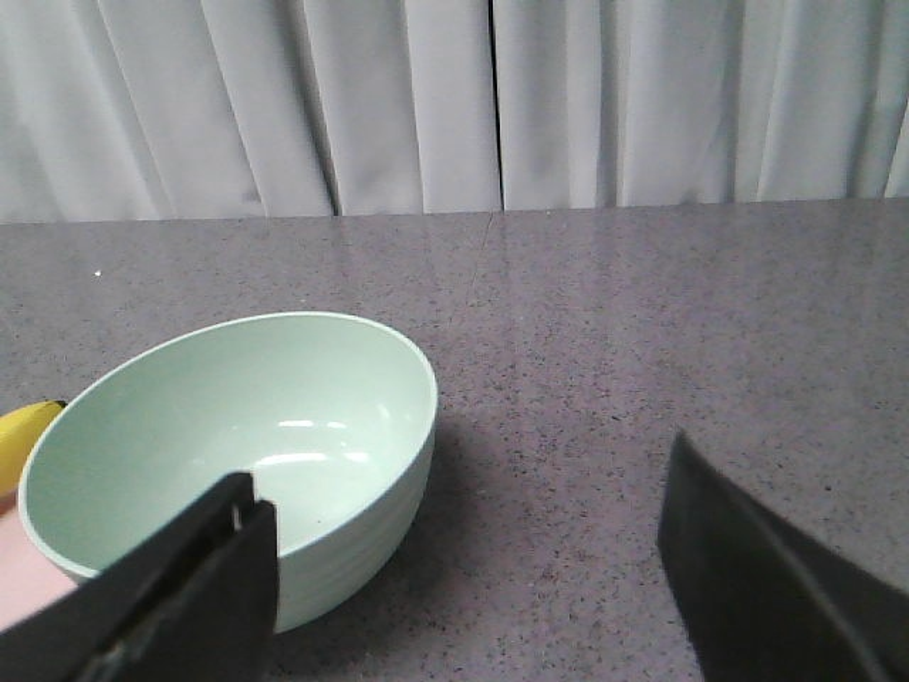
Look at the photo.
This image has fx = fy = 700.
Query: In the camera image, which side of the banana, right or left, is the one nearer the gripper?
a. right
b. left
Result: a
Query: Seen through the front of a slide of this image, which side holds the banana, left or right?
a. right
b. left
Result: b
